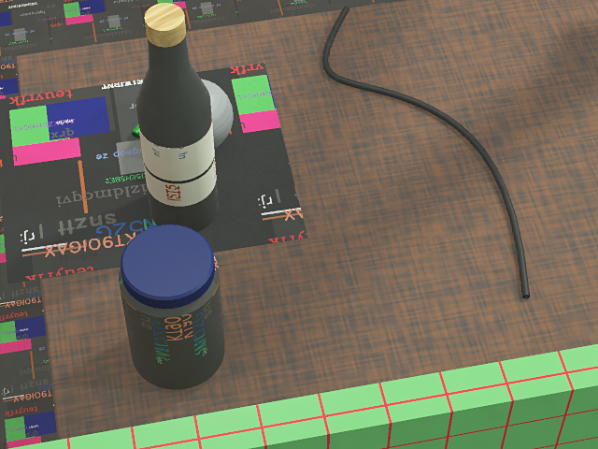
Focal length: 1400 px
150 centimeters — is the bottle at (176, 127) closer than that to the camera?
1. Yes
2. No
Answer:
1
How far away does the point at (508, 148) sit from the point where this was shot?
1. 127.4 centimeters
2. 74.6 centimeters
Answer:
1
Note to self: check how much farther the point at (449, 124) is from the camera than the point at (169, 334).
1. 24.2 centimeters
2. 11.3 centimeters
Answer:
1
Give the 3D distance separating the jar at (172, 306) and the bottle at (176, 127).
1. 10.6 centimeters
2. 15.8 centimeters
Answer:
2
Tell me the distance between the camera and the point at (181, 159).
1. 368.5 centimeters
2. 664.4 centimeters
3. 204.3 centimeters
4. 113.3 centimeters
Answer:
4
